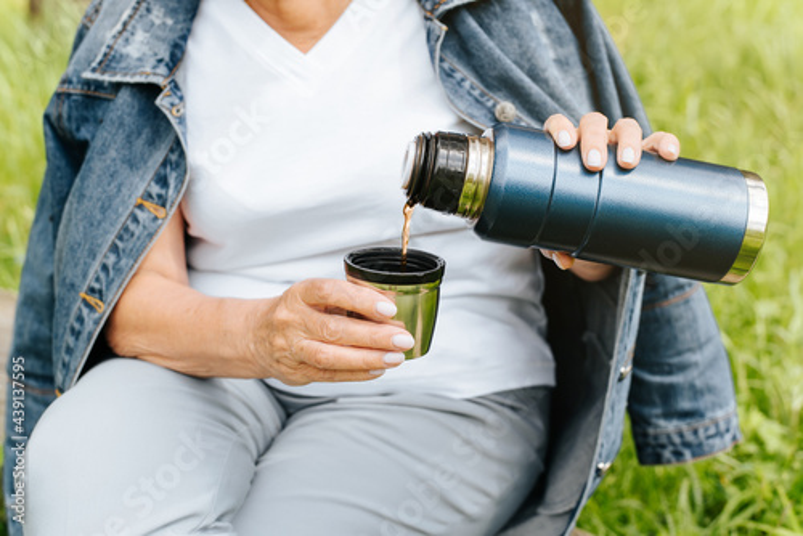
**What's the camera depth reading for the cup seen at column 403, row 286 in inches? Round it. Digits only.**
36

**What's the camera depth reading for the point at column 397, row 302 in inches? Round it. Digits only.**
36

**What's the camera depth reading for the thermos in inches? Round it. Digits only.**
38

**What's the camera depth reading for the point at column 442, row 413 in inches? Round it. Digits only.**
44

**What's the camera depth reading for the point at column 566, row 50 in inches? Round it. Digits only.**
46

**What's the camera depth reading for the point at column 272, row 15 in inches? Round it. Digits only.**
46

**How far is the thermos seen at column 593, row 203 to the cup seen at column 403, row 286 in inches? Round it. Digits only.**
6

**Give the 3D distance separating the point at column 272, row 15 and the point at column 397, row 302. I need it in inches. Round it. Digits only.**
14

